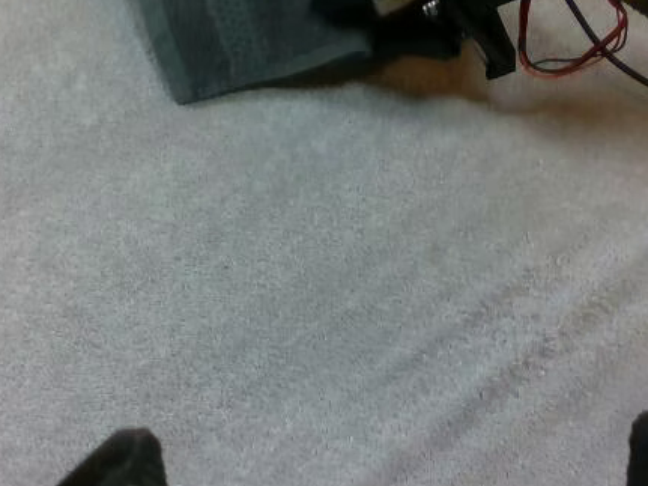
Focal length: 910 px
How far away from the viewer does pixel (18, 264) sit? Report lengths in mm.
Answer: 485 mm
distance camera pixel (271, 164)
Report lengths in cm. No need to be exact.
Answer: 55 cm
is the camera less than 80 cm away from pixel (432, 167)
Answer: yes
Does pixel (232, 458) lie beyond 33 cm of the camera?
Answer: yes
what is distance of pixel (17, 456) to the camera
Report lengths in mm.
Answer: 421 mm
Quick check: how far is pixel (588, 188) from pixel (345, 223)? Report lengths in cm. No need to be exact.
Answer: 16 cm
